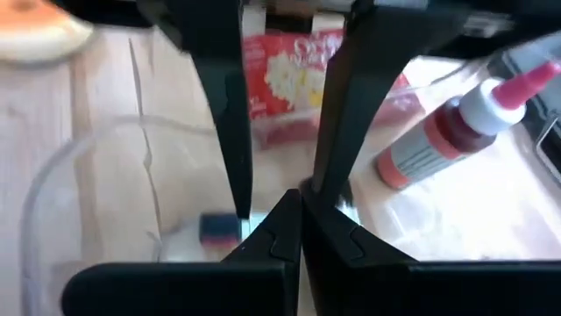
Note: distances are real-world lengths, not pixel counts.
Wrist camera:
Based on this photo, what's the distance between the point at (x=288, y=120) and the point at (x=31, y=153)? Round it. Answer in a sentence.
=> It comes to 17cm.
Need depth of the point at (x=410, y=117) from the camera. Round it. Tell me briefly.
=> 26cm, roughly.
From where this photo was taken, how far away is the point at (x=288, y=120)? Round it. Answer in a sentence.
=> I'd say 21cm.
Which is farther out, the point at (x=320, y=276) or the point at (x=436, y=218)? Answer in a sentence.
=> My answer is the point at (x=436, y=218).
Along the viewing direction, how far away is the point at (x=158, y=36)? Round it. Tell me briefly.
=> 24cm or so.
